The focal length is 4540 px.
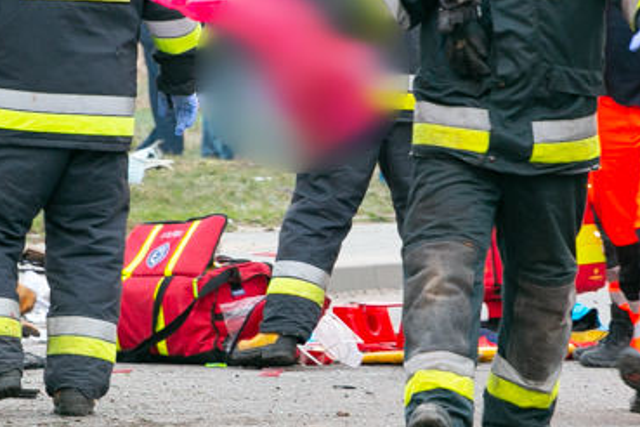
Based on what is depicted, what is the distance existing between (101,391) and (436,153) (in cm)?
270

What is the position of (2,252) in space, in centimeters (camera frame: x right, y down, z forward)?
(-97, 12, 1386)

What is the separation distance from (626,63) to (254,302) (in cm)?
282

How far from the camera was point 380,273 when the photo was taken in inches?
881

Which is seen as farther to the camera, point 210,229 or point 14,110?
point 210,229

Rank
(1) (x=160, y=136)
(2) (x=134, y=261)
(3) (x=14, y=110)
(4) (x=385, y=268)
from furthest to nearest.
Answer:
(1) (x=160, y=136)
(4) (x=385, y=268)
(2) (x=134, y=261)
(3) (x=14, y=110)

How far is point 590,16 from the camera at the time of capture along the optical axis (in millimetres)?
11398

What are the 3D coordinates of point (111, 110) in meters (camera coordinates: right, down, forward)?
(-0.64, -0.32, 13.90)

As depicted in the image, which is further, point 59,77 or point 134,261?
point 134,261

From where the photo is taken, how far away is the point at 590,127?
37.6 ft

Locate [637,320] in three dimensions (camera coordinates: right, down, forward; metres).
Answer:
(1.02, 0.34, 14.67)

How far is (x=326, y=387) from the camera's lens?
15617mm

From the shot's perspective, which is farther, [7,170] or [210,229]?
[210,229]

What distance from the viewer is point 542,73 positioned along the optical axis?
1124 cm

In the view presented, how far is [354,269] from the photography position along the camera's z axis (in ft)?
72.4

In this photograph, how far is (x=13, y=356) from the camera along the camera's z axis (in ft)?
44.8

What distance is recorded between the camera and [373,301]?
21638mm

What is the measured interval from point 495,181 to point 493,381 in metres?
0.68

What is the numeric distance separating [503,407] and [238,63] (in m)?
1.50

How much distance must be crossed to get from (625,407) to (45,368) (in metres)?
2.35

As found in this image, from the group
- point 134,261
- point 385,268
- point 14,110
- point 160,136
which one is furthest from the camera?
point 160,136

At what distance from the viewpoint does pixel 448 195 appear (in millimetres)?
11282

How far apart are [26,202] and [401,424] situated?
134 cm
